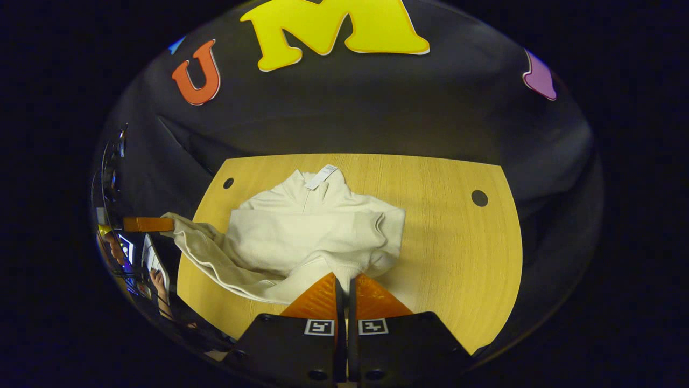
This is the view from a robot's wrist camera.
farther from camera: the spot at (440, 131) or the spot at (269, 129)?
The spot at (269, 129)

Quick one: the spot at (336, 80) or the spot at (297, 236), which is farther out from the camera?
The spot at (297, 236)

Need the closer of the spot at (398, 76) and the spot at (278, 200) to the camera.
The spot at (398, 76)

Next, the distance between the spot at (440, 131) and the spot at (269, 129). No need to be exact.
About 502 mm

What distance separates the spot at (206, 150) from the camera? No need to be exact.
About 623 mm

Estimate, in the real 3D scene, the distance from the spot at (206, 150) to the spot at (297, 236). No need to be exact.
About 721 mm

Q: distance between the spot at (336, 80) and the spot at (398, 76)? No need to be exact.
About 130 mm

